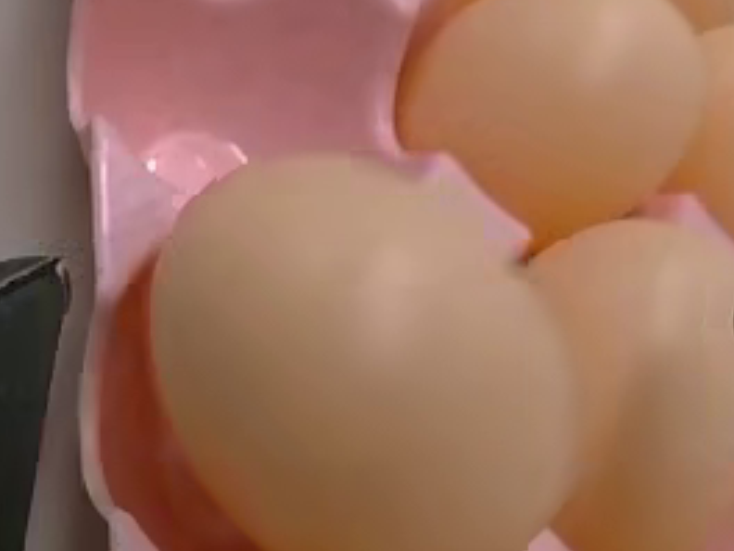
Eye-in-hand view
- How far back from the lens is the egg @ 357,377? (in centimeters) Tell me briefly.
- From the lens, the egg @ 357,377 is about 10.3cm away.
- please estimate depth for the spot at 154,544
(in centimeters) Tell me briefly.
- The spot at 154,544 sits 10.7cm from the camera.
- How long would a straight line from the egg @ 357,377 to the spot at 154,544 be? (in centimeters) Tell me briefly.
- Straight-line distance, the egg @ 357,377 to the spot at 154,544: 2.6cm.
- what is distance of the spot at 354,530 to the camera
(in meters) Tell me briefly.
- The estimated depth of the spot at 354,530 from the camera is 0.106m.
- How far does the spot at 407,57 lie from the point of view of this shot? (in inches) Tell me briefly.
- The camera is separated from the spot at 407,57 by 6.3in.
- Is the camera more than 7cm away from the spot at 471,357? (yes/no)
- yes
